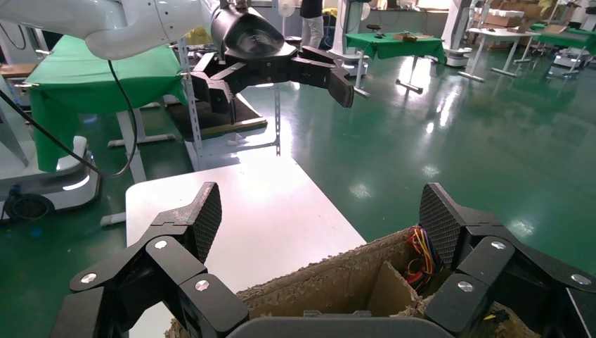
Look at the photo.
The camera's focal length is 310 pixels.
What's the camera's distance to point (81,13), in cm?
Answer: Somewhere near 47 centimetres.
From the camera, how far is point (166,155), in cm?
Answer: Roughly 241 centimetres.
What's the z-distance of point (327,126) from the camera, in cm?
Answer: Point (327,126) sits about 314 centimetres away.
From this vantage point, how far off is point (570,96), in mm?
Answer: Somewhere near 4503 millimetres.
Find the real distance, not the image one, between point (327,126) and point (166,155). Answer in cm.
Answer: 155 centimetres
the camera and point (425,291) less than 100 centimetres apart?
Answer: Yes
